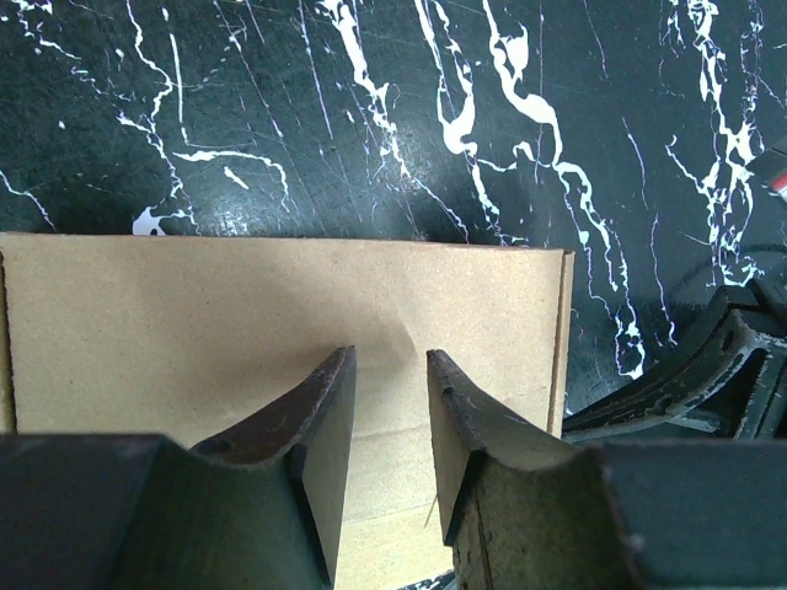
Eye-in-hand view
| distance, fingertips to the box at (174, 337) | 0.062 m |
